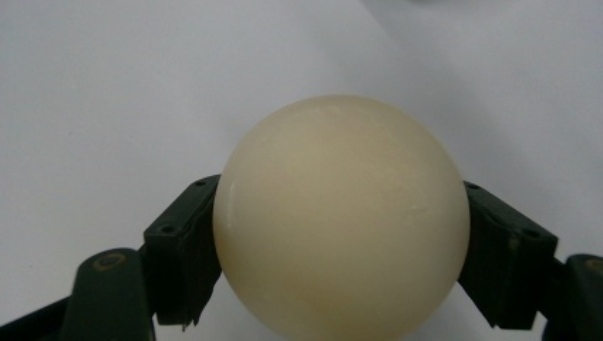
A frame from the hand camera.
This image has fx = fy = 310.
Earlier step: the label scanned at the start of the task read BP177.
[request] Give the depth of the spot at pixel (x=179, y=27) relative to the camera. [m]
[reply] About 0.152 m.
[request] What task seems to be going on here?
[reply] A gripper seems to be grasping or handling a round, cream-coloured object.
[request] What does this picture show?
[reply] It shows a smooth, round, cream-coloured object between two dark gripper jaws, against a pale surface.
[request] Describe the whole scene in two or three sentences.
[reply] A smooth, rounded, cream-coloured object fills the middle of the view, with a dark gripper jaw on either side of it. Behind it is a plain, pale grey-white surface with soft shadows. A small part of something dark shows at the top edge.
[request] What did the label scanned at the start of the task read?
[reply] It read BP177.
